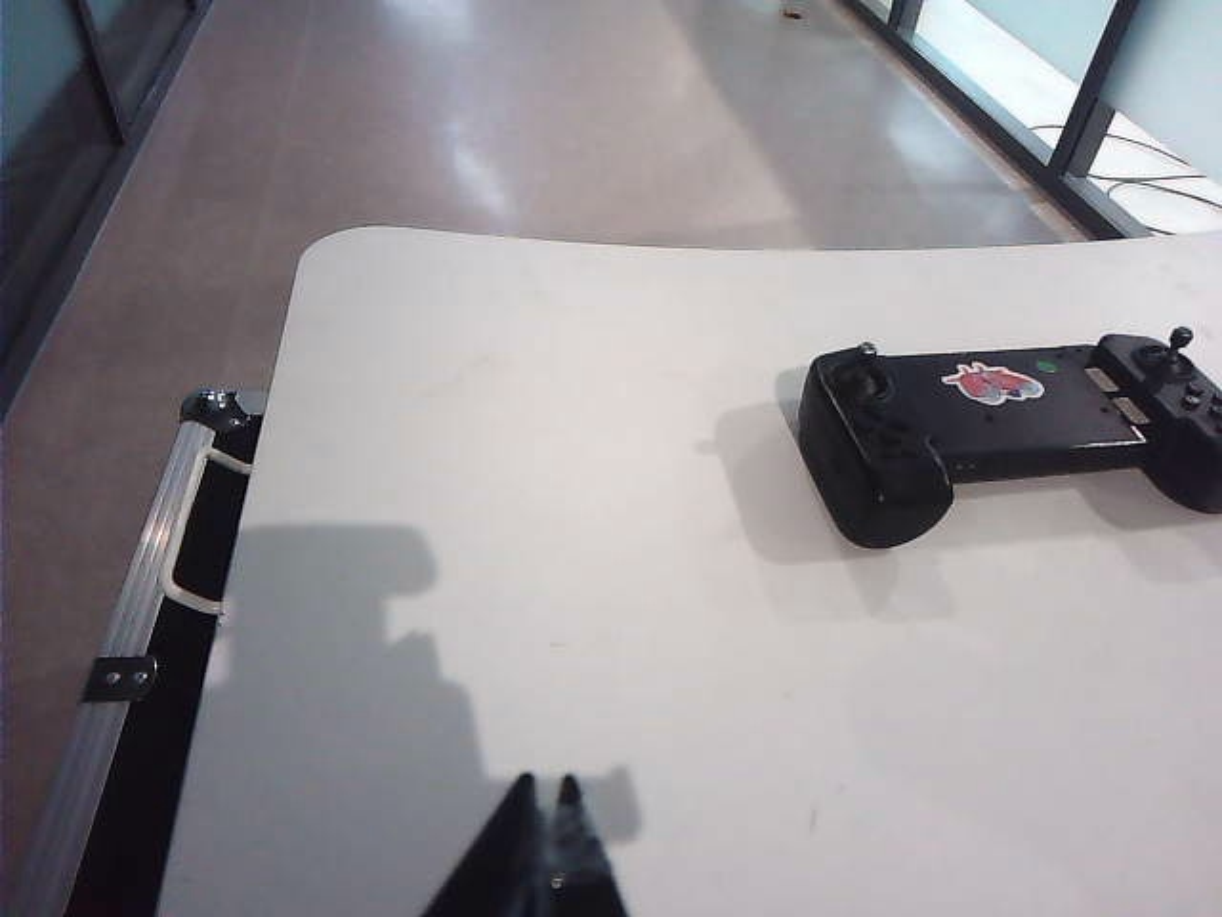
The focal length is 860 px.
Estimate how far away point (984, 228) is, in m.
1.991
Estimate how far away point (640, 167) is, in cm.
208.0
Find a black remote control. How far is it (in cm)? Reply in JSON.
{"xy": [892, 428], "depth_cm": 40.1}
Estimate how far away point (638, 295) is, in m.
0.535
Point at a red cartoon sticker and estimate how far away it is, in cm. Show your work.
Position in the image: (982, 383)
Edge pixels: (948, 375), (1039, 395)
Size in pixels = sqrt((1039 - 948)**2 + (395 - 375)**2) = 93 px
Physical size ~ 4.6 cm
Depth = focal length * physical size / size in pixels = 860 * 4.6 / 93 = 42.5 cm
